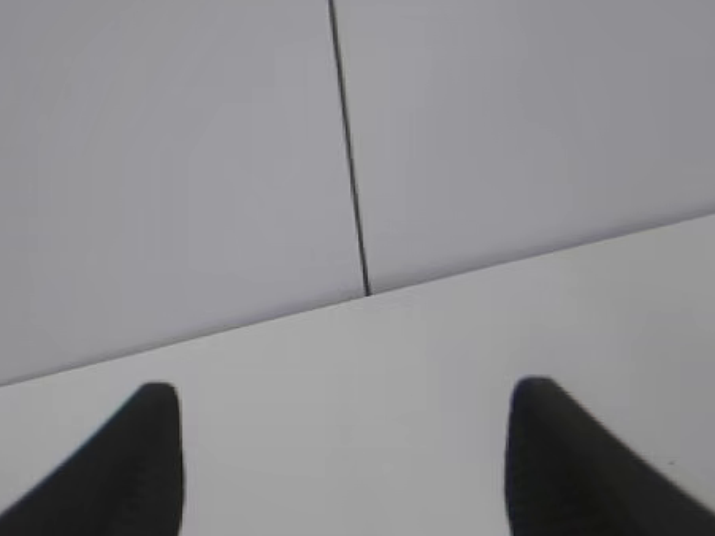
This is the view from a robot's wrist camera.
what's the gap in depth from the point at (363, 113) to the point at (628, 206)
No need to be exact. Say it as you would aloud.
Eight centimetres

